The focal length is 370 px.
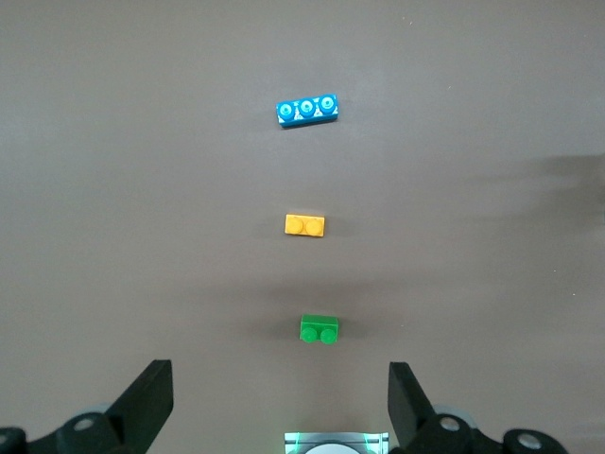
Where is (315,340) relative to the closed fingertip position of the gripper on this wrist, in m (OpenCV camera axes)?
(0.027, 0.122, 0.450)

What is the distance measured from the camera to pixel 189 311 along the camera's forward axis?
2.171 ft

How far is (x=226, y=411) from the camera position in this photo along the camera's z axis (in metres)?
0.69

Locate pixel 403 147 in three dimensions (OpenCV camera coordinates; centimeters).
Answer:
(16.2, -13.9, 60.6)

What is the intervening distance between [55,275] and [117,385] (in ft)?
0.77

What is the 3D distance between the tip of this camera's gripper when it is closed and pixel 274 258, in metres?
0.48

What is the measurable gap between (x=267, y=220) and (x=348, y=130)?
20.4cm

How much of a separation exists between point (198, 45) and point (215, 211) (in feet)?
0.89

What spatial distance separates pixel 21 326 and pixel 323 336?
0.56 m

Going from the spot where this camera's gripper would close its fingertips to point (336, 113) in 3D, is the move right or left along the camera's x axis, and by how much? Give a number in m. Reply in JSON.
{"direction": "right", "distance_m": 0.058}

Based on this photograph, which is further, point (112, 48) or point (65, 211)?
point (65, 211)

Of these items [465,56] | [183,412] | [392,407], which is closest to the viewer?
[392,407]

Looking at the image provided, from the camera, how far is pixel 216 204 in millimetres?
631

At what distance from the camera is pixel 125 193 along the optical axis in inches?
24.94

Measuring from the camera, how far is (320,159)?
61.4cm

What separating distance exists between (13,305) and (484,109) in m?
0.90

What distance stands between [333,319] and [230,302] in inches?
7.32

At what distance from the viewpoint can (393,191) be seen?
2.025 feet

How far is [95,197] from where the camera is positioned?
2.087ft

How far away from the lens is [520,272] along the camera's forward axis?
2.066 ft

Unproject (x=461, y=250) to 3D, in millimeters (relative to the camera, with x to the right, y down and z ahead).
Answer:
(269, 33, 628)

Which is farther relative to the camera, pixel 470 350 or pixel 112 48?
pixel 470 350

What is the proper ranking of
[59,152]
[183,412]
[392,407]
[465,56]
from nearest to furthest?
[392,407] → [465,56] → [59,152] → [183,412]

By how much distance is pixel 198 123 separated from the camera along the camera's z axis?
2.007ft

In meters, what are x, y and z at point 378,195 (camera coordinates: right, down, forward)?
(0.123, -0.060, 0.619)

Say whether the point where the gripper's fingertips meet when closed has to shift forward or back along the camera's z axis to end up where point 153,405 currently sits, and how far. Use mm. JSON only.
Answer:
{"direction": "back", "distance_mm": 33}

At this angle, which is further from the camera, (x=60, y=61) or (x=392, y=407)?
(x=60, y=61)
